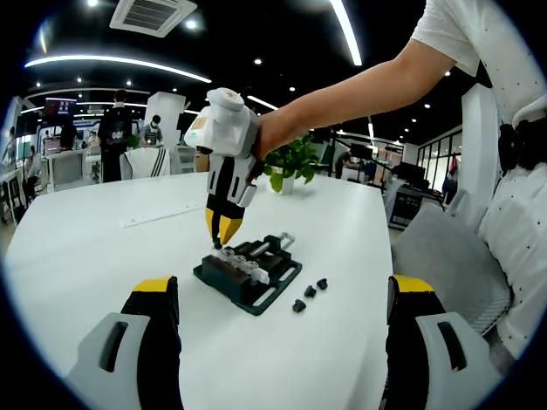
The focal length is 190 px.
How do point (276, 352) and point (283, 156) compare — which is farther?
point (283, 156)

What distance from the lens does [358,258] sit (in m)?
0.38

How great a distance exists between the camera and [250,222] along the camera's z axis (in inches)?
20.61

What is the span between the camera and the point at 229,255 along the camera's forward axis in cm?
26.2

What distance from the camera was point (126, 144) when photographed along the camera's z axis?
2.13m

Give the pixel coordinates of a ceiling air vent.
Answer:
(153, 14)

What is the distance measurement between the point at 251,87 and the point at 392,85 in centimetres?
539.3

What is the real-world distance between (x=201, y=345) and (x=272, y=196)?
716mm

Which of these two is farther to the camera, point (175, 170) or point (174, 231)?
point (175, 170)

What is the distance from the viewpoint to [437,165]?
11.534ft

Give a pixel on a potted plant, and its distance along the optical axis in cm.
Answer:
(296,163), 82.5 cm

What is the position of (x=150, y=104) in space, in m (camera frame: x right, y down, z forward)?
(-3.976, -3.167, 4.293)

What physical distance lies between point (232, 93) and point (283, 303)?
11.05 inches

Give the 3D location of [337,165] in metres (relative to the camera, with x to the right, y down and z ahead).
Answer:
(1.468, -0.917, 4.037)

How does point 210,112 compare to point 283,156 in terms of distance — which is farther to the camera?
point 283,156

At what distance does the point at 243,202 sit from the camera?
237 mm

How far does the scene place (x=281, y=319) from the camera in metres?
0.21

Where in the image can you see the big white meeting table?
[71,234]

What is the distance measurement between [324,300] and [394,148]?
6.61 m

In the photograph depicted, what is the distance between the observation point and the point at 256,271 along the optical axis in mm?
243
